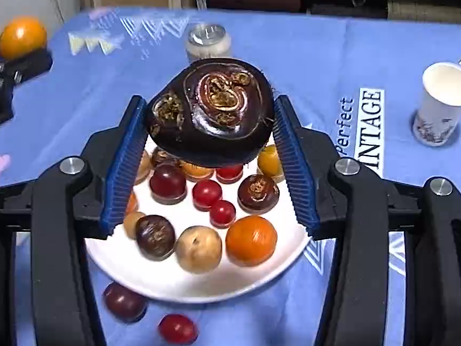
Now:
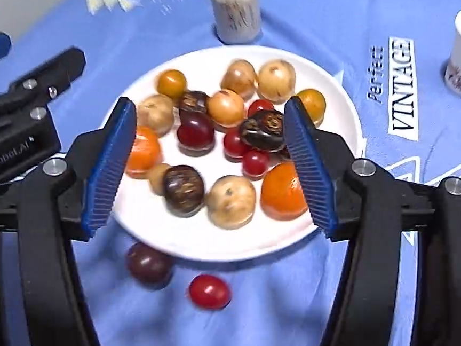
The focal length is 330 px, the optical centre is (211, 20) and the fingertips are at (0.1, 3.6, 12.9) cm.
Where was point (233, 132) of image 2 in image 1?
[203, 184]
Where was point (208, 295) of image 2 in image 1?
[176, 332]
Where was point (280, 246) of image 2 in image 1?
[245, 289]
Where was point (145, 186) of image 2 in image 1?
[121, 232]
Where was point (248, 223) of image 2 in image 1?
[214, 269]
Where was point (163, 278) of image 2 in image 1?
[136, 315]
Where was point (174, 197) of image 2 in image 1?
[146, 243]
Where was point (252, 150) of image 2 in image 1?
[219, 202]
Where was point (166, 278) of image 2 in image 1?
[139, 314]
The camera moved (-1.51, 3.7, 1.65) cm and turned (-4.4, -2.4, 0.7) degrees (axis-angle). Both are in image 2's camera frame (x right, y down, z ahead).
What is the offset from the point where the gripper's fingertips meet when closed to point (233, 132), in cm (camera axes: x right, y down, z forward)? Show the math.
In image 1: (203, 184)
Lens distortion: too large to triangulate
Depth by eye ≈ 30.0 cm
Right of the camera ≈ 2.1 cm
Down from the camera ≈ 10.6 cm
Offset = (right, down, depth) − fingertips = (2.1, 10.6, 30.0) − (0.1, 3.6, 12.9) = (2.0, 7.0, 17.1) cm
Between the fingers? no
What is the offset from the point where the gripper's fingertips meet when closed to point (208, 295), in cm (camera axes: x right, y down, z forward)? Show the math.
In image 1: (176, 332)
Lens distortion: too large to triangulate
Depth by eye ≈ 17.8 cm
Right of the camera ≈ -0.2 cm
Down from the camera ≈ 20.0 cm
Offset = (right, down, depth) − fingertips = (-0.2, 20.0, 17.8) − (0.1, 3.6, 12.9) = (-0.3, 16.4, 4.9) cm
Between the fingers? no
